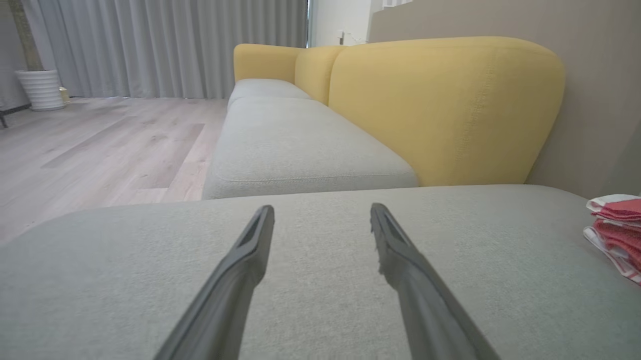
**Can you tell how far the wooden floor at (100, 145) is from the camera? [centimeters] Number only.**
156.1

**So is pixel (341, 292) further from the camera than 58 centimeters, would you say?**
No

**how far away is pixel (581, 25) from the wooden floor at (100, 145)
[centimeters] Number only.**
234.0

**Need the closer of pixel (348, 63) and pixel (192, 15) to the camera.**
pixel (348, 63)

**Pixel (205, 216) from pixel (341, 292), distance? [centimeters] Number only.**
22.8

**What depth does the camera see pixel (205, 216) at? [centimeters] Number only.**
35.3

**Find the distance between pixel (437, 147) and the camera. [centimeters] Number only.**
66.8

